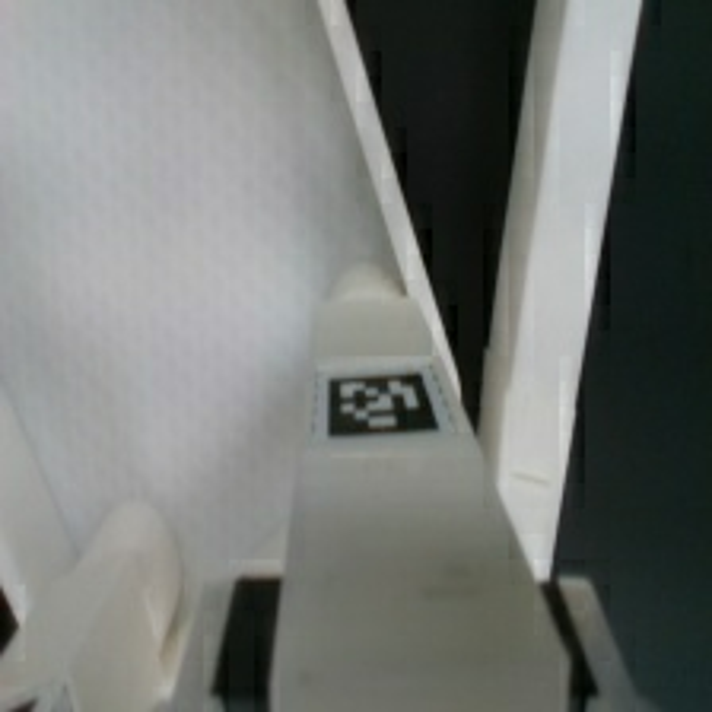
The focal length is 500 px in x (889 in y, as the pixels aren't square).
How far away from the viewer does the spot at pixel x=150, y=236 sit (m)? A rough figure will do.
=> 0.18 m
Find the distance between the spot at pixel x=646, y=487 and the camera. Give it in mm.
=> 192 mm
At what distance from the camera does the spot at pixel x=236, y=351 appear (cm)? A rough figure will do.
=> 18 cm
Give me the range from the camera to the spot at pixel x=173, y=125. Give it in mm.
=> 173 mm
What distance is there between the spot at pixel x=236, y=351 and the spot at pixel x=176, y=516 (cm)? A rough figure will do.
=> 5 cm
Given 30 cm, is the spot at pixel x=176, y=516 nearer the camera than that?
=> yes
